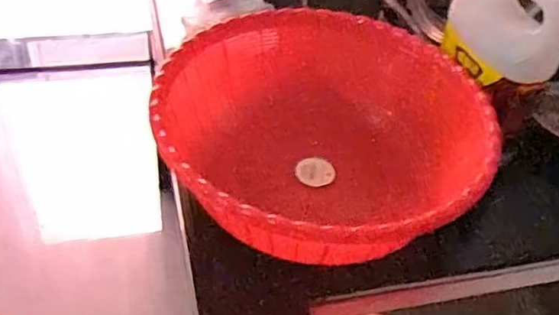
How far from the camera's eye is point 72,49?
2.292m

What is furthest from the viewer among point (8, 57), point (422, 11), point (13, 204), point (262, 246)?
point (8, 57)

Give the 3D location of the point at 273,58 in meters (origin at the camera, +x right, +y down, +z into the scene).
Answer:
(-0.008, -0.124, 0.759)

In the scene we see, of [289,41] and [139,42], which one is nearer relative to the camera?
[289,41]

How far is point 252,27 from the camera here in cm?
74.5

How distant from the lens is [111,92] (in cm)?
215.6

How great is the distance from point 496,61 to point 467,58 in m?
0.035

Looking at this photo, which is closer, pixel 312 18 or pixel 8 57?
pixel 312 18

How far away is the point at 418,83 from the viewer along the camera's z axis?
741 millimetres

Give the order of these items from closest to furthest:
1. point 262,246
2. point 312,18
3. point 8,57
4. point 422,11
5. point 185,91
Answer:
1. point 262,246
2. point 185,91
3. point 312,18
4. point 422,11
5. point 8,57

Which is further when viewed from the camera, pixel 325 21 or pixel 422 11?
pixel 422 11

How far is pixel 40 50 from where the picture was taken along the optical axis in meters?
2.243

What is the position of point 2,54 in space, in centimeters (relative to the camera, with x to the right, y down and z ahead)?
(-99.9, -37.1, 219.4)

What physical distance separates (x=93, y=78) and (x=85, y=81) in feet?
0.122

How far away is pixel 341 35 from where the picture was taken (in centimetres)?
76.2

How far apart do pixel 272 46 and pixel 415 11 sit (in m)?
0.375

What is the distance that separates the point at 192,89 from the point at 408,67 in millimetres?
267

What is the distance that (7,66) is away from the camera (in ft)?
7.277

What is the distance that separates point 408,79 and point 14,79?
1.721 m

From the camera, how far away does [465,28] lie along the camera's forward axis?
727mm

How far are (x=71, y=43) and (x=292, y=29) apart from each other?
175.3 cm

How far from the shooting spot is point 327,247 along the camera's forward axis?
58.1cm

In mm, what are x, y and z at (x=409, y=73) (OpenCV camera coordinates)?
(160, -104, 745)
